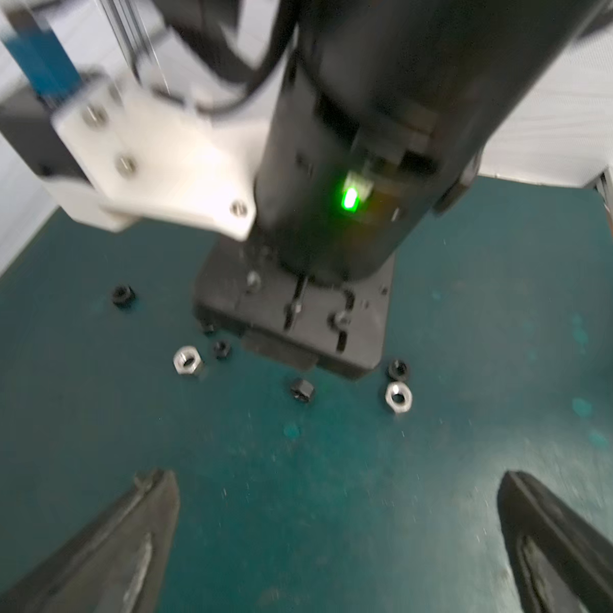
so is the blue tag seen at (36, 64) left of the tool tip or what
[a] No
[b] Yes
b
How far in the gripper's pointing direction does the blue tag seen at (36, 64) lie beyond the fingertips?
[a] 32mm
[b] 51mm
b
